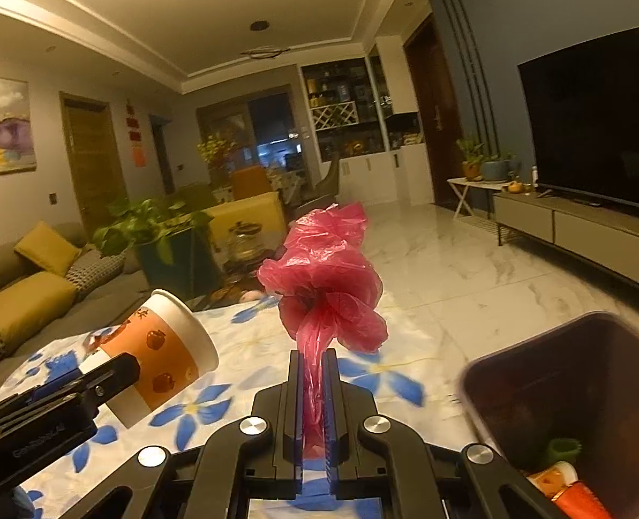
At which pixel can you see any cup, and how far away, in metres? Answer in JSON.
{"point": [158, 353], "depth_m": 0.17}
